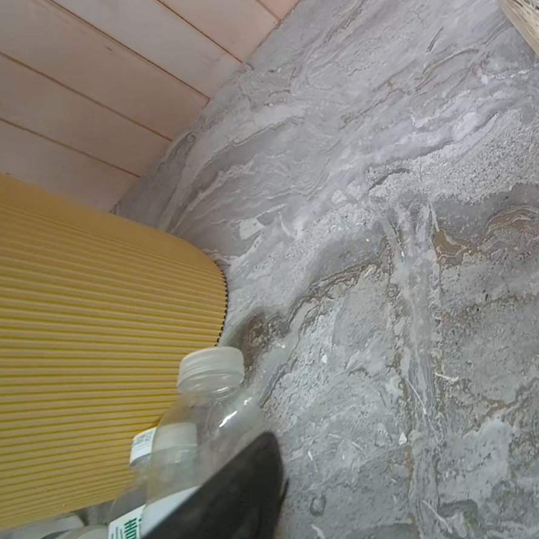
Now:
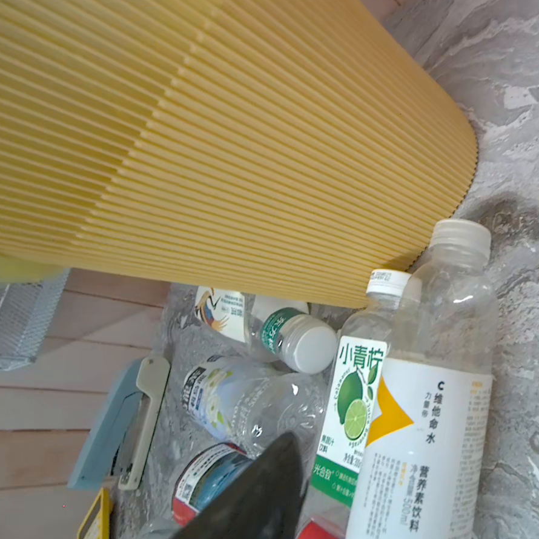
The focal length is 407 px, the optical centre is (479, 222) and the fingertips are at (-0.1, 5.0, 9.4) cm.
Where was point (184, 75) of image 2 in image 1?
out of view
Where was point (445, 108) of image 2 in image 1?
[180, 261]
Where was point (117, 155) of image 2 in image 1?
out of view
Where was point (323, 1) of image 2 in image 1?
out of view
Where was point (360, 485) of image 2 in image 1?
out of view
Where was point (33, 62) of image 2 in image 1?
out of view
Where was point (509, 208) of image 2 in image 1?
[259, 321]
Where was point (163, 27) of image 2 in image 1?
out of view
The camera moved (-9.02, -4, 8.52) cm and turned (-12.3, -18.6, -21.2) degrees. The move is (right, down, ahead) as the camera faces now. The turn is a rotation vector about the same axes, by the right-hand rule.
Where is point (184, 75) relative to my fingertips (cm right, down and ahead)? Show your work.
Match in image 1: out of view, so can't triangulate
Depth: about 17.9 cm
Right of the camera: about -13.0 cm
Down from the camera: about -6.1 cm
From the fingertips = (right, down, depth) - fingertips = (-13.0, -6.1, 17.9) - (-0.1, 5.0, 9.4) = (-12.9, -11.1, 8.5) cm
Would the fingertips close on that exact spot? no
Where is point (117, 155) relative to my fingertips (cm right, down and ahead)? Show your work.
Match in image 1: out of view, so can't triangulate
Depth: about 18.3 cm
Right of the camera: about -16.3 cm
Down from the camera: about -2.8 cm
From the fingertips = (right, down, depth) - fingertips = (-16.3, -2.8, 18.3) - (-0.1, 5.0, 9.4) = (-16.2, -7.8, 8.9) cm
Would the fingertips close on that exact spot? no
